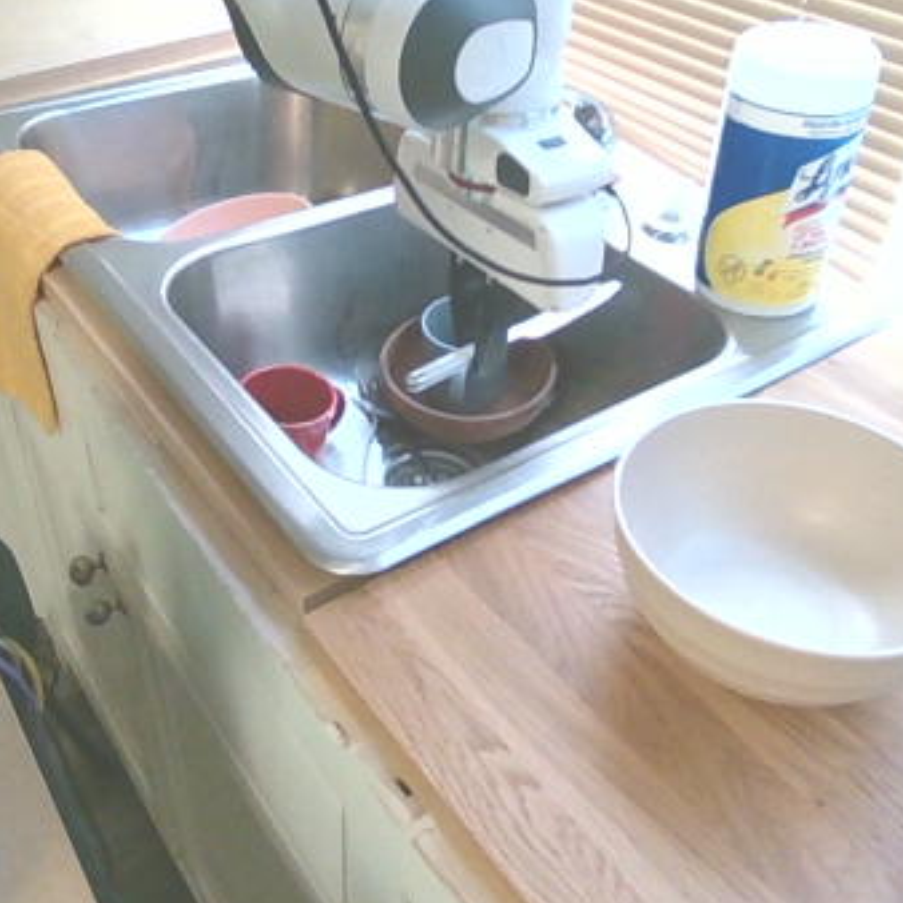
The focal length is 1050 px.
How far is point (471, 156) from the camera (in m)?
0.69
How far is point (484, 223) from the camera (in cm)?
73.5
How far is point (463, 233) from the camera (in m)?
0.76
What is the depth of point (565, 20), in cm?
65.4
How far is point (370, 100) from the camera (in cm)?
60.7
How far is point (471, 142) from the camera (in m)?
0.68
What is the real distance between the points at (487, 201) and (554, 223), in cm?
7.3
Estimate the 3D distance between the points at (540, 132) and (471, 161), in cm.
4.9
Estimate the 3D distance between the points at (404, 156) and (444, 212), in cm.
6.0
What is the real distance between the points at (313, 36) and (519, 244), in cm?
19.6
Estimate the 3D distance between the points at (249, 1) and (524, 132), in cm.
19.1
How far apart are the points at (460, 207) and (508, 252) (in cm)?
5.9
